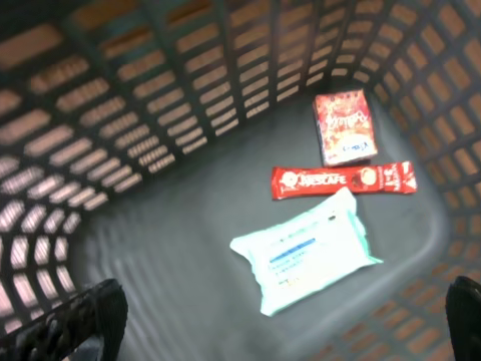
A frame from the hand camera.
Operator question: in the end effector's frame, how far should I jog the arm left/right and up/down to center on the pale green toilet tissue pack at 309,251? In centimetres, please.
right 2.0 centimetres, then down 12.8 centimetres
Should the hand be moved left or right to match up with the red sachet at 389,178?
right
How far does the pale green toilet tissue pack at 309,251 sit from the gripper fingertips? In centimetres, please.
~22.5 centimetres
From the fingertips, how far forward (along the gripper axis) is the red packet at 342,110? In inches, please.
~10.5 inches
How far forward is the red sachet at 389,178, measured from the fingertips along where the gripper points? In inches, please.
~9.6 inches
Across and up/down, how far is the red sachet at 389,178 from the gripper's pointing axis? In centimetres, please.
right 10.8 centimetres, then down 7.9 centimetres
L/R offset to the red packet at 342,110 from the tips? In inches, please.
right 2.2 inches
